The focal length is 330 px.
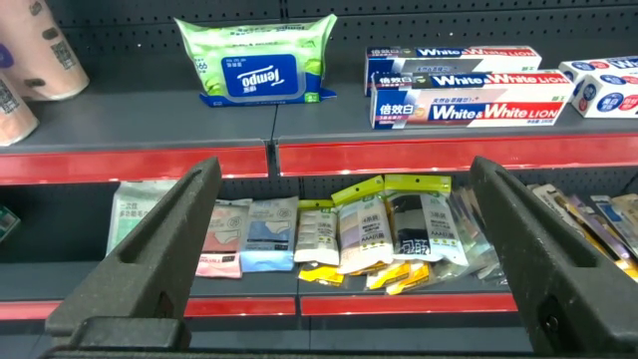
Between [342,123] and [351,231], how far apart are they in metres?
0.379

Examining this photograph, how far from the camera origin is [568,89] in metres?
0.364

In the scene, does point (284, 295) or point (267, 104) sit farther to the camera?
point (284, 295)

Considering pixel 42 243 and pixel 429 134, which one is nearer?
pixel 429 134

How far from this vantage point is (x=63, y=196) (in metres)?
0.865

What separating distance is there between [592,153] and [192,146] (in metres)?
0.486

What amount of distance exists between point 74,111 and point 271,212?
44.0cm

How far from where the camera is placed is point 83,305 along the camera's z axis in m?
0.068

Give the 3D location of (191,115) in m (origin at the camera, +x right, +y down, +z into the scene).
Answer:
(-0.174, -0.087, 0.444)

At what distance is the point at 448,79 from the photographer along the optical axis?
0.367m

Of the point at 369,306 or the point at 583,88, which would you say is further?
the point at 369,306

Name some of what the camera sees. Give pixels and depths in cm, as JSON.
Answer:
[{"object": "wipes pack", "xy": [257, 58], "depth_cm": 40.3}]

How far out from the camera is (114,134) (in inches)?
16.45

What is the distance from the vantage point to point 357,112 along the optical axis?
42.8 centimetres

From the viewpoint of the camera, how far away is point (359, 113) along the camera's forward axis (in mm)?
426

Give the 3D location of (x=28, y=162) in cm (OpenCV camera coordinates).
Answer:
(-36.9, -2.1, 41.0)

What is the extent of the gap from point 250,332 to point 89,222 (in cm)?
52.5

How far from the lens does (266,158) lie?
39.4 centimetres
